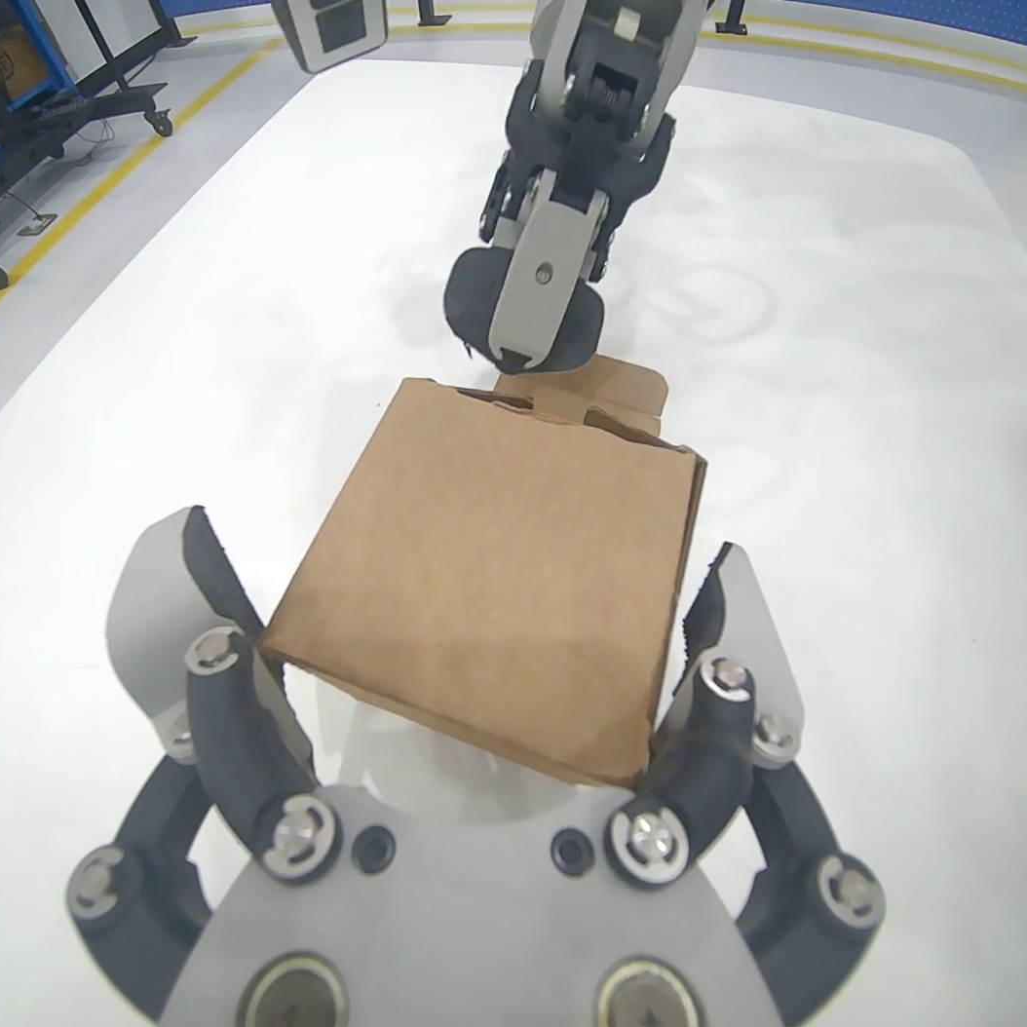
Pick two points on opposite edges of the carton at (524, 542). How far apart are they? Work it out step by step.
Physical span ≈ 7.9 cm
Edge pixels: (351, 473), (676, 604)
Apparent span = √((676 - 351)² + (604 - 473)²) = 350 px
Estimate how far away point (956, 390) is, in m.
0.227
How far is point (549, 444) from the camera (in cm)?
11.2
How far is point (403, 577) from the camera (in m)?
0.098
